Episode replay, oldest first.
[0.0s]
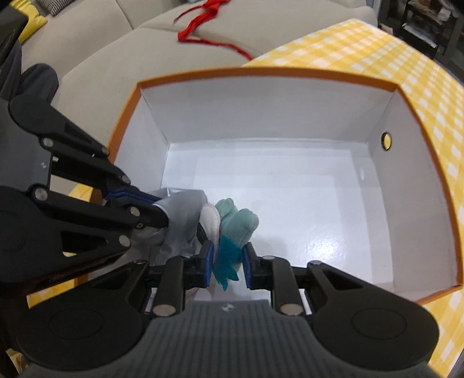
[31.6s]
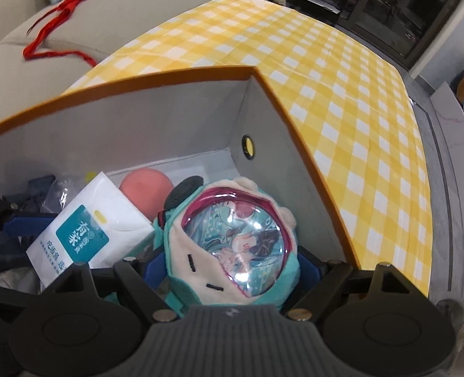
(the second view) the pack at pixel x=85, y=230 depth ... 14 cm
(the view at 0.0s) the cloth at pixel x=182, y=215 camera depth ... 17 cm
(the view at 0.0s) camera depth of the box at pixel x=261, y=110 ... 23 cm
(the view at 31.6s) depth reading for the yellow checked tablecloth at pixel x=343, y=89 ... 38 cm
